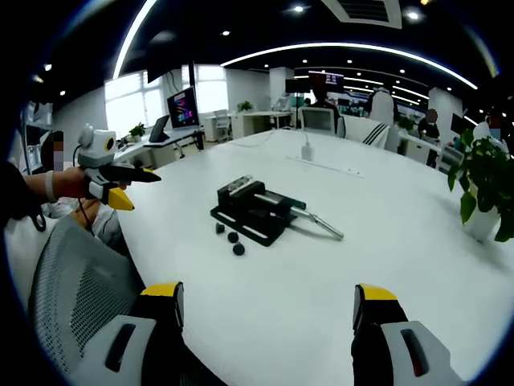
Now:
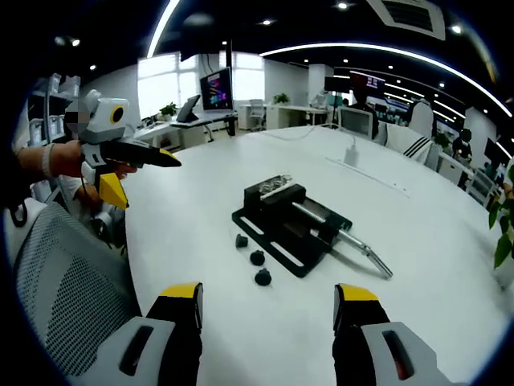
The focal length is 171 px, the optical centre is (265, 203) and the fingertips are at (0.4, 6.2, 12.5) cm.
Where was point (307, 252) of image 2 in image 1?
[269, 227]
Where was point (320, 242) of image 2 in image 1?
[278, 219]
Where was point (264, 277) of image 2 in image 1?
[239, 249]
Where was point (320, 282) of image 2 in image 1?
[282, 247]
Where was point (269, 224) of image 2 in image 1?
[239, 213]
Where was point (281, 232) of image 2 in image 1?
[249, 217]
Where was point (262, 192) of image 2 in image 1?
[230, 190]
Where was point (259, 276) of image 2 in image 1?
[235, 249]
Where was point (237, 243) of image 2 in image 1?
[216, 230]
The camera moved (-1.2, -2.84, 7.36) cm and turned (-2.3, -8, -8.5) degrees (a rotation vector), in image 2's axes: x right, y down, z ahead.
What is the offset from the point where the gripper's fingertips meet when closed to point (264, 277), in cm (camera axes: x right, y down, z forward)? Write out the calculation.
Same point in image 1: (239, 249)
Lens distortion: too large to triangulate
Depth ≈ 17.3 cm
Right of the camera ≈ 0.0 cm
Down from the camera ≈ 7.9 cm
Offset = (right, down, depth) − fingertips = (0.0, 7.9, 17.3) − (0.4, 6.2, 12.5) = (-0.4, 1.7, 4.8) cm
Between the fingers? no
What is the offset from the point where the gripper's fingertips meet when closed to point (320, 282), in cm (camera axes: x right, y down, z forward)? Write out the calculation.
Same point in image 1: (282, 247)
Lens distortion: too large to triangulate
Depth ≈ 17.3 cm
Right of the camera ≈ 6.3 cm
Down from the camera ≈ 9.0 cm
Offset = (right, down, depth) − fingertips = (6.3, 9.0, 17.3) − (0.4, 6.2, 12.5) = (5.9, 2.8, 4.8) cm
Between the fingers? no
